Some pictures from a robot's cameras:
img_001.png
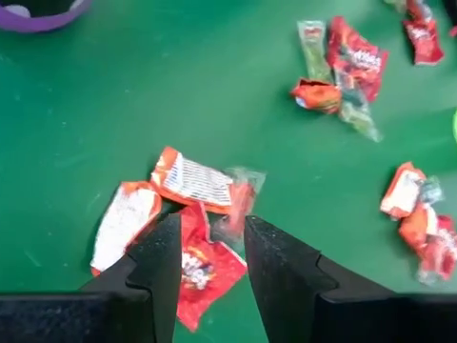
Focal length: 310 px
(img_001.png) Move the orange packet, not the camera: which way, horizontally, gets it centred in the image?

left

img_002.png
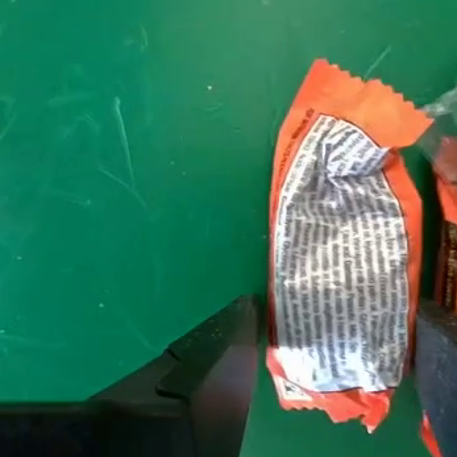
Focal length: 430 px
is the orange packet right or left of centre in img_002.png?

right

